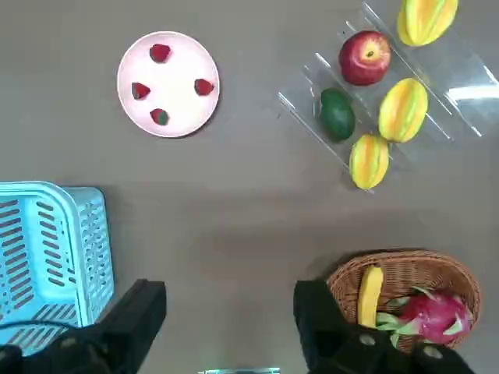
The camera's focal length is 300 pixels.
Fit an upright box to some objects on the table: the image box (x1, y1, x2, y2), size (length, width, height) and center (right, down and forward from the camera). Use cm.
- pink plate: [117, 31, 220, 137]; [19.4, 19.3, 2.0]; [-15.8, -20.0, 59.7] cm

